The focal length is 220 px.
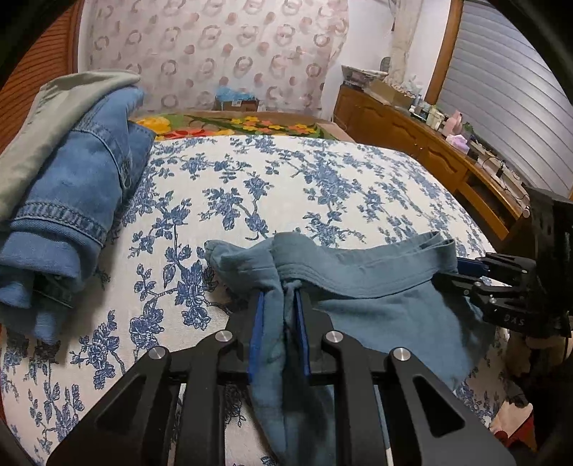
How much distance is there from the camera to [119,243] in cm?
15.1

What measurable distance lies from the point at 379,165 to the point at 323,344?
13.68 inches

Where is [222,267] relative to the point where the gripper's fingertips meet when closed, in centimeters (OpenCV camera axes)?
(-3.5, -1.8, 0.2)

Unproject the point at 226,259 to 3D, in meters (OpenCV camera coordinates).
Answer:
(-0.032, 0.011, 0.130)

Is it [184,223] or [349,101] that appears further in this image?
[349,101]

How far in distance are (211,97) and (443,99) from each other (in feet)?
6.729

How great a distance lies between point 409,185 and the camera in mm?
316

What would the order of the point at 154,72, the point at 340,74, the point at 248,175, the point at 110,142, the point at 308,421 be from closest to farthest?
the point at 308,421
the point at 110,142
the point at 248,175
the point at 154,72
the point at 340,74

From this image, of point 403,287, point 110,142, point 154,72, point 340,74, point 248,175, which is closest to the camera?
point 110,142

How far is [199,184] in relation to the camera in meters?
0.217

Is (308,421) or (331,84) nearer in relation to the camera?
(308,421)

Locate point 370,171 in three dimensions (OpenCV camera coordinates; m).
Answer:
(0.139, -0.108, 0.313)

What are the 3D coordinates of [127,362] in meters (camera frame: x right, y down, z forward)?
(-0.094, 0.075, 0.097)

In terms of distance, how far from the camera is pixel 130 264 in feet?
0.468

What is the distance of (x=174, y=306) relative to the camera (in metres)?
0.131

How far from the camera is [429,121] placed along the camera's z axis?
4.309 feet

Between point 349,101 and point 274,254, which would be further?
point 349,101

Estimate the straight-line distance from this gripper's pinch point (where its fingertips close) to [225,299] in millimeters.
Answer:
39

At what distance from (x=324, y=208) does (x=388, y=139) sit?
166.3 centimetres

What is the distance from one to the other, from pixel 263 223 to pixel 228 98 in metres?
1.796

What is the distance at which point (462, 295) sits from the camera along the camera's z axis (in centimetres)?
14.9

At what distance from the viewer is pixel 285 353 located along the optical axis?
113 millimetres

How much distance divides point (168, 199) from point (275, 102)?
200.2 cm

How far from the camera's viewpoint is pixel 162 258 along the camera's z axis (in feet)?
0.499

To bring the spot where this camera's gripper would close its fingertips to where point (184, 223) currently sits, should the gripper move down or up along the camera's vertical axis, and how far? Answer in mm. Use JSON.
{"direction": "up", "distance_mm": 50}

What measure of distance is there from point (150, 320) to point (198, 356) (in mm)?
81

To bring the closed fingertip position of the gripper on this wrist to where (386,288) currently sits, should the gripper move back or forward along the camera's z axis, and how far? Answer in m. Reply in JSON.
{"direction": "forward", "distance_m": 0.033}
